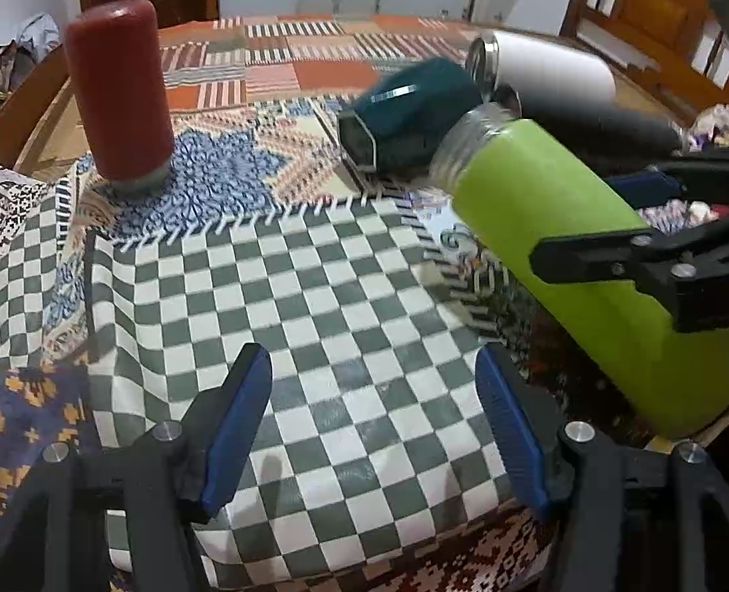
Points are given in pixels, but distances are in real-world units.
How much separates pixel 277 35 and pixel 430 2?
4.618 ft

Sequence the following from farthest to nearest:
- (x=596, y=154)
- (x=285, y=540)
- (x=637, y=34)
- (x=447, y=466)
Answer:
1. (x=637, y=34)
2. (x=596, y=154)
3. (x=447, y=466)
4. (x=285, y=540)

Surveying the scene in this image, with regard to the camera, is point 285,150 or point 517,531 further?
point 285,150

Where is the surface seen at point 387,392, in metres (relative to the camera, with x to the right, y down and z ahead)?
(0.010, 0.041, 0.172)

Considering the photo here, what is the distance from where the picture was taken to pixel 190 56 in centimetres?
81.5

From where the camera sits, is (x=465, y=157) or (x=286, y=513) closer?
(x=286, y=513)

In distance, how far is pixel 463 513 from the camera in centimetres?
14.6

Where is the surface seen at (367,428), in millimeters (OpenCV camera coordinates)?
(1, 54, 160)

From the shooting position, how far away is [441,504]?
145 mm

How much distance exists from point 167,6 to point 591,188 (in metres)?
2.75

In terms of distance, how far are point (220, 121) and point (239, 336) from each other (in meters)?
0.21

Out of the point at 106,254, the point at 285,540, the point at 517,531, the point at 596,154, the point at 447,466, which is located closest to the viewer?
the point at 285,540

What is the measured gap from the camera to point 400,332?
19.1cm

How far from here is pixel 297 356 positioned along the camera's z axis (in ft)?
0.59

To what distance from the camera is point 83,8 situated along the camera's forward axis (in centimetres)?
161.4

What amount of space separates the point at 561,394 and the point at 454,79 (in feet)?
0.66

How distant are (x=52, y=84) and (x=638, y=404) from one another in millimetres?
1114

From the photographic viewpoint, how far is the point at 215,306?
0.19m

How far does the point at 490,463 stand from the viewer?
0.502 ft

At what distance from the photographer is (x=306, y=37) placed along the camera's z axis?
0.93 m

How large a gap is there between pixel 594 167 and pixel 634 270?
0.719 ft

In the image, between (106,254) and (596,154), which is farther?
(596,154)

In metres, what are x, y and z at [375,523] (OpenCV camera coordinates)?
(0.004, 0.086, 0.137)
